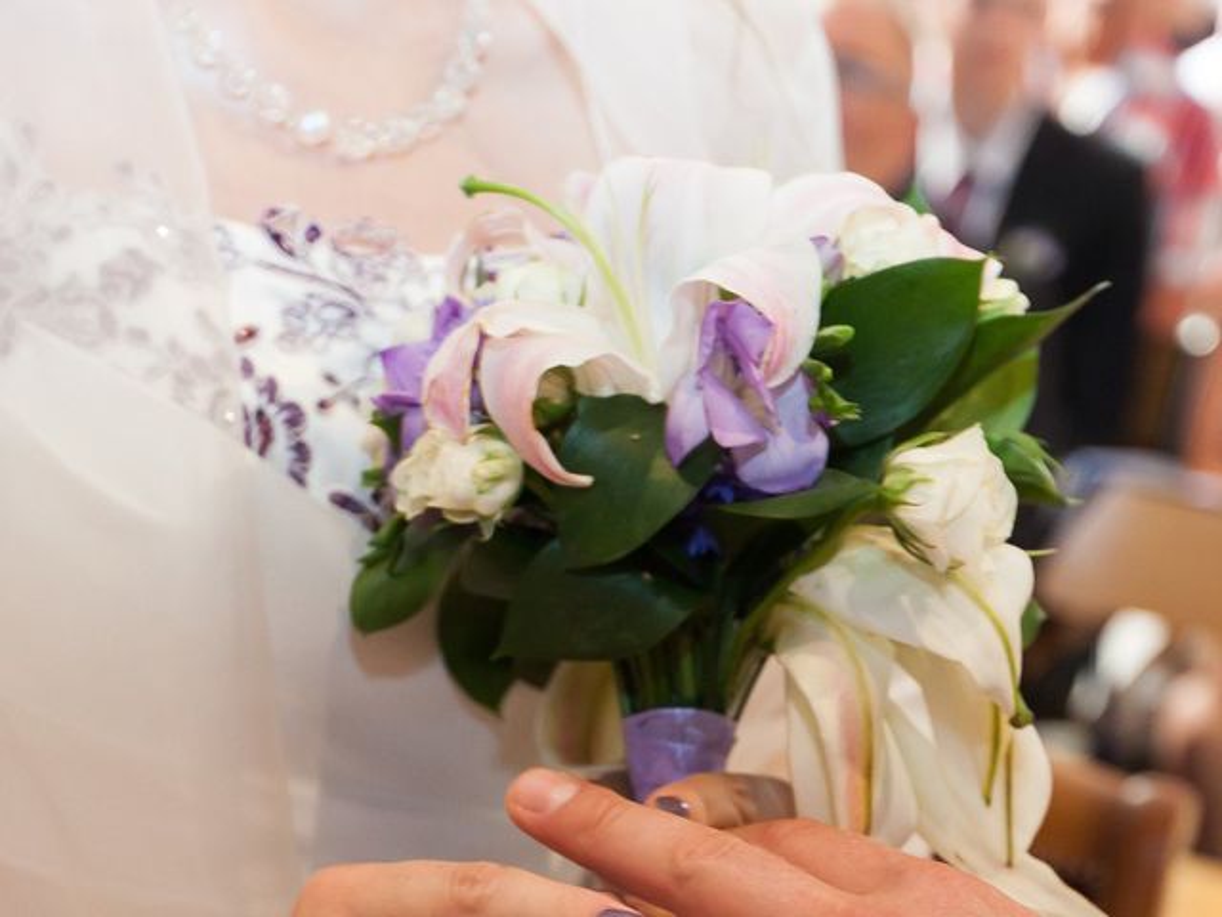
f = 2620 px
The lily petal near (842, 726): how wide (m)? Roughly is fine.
About 0.03 meters
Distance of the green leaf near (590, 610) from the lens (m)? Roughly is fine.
About 0.90 meters
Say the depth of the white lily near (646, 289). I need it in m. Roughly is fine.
About 0.88 meters
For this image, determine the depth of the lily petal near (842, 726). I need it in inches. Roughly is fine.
About 35 inches
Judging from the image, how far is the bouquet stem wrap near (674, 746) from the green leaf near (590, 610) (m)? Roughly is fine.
About 0.07 meters
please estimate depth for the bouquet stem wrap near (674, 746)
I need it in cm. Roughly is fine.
About 93 centimeters
